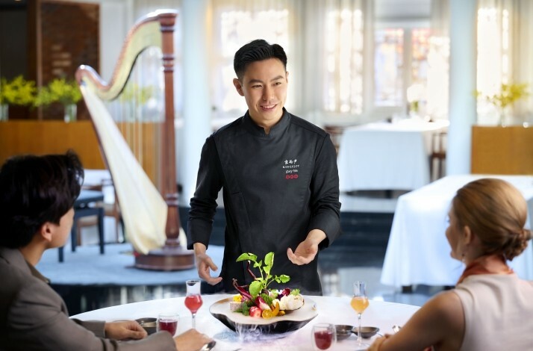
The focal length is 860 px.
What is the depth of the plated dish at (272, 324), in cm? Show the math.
Edges: (209, 311), (317, 313)
True size ≈ 27.9 cm
Size in pixels = sqrt((317 - 209)^2 + (313 - 311)^2) = 108 px
Distance = focal length * true size / size in pixels = 860 * 27.9 / 108 = 222.2 cm
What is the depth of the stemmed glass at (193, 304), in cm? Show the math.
Edges: (193, 279), (193, 328)
True size ≈ 13.1 cm
Size in pixels = 328 - 279 = 49 px
Distance = focal length * true size / size in pixels = 860 * 13.1 / 49 = 229.9 cm
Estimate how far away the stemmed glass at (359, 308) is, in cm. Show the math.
Edges: (360, 281), (359, 344)
True size ≈ 17.1 cm
Size in pixels = sqrt((360 - 359)^2 + (344 - 281)^2) = 63 px
Distance = focal length * true size / size in pixels = 860 * 17.1 / 63 = 233.4 cm
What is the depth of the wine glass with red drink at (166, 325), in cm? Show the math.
Edges: (173, 313), (173, 335)
True size ≈ 5.7 cm
Size in pixels = 335 - 313 = 22 px
Distance = focal length * true size / size in pixels = 860 * 5.7 / 22 = 222.8 cm
